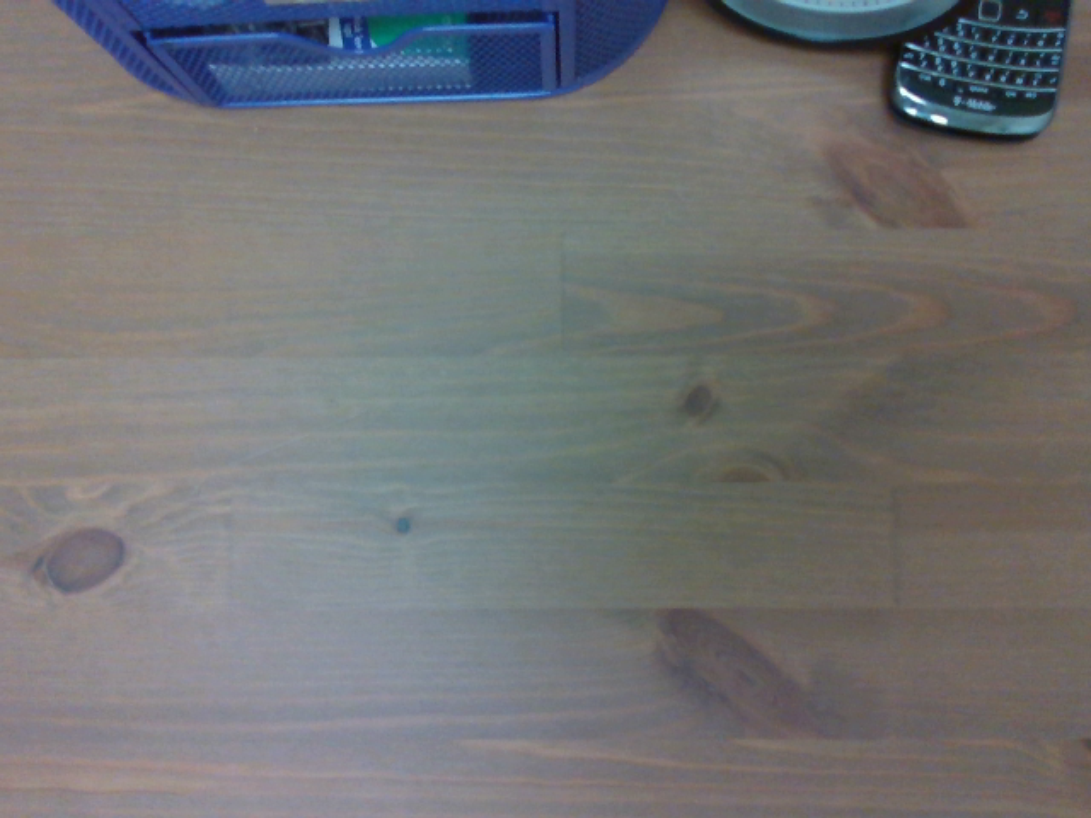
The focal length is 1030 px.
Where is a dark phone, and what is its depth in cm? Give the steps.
Position in the image: (984, 70)
Edges: (897, 55), (1062, 71)
Size in pixels = sqrt((1062 - 897)^2 + (71 - 55)^2) = 166 px
True size ≈ 5.1 cm
Distance from the camera = focal length * true size / size in pixels = 1030 * 5.1 / 166 = 31.6 cm
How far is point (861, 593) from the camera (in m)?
0.325
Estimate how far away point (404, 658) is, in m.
0.327
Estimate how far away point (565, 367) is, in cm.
33.4
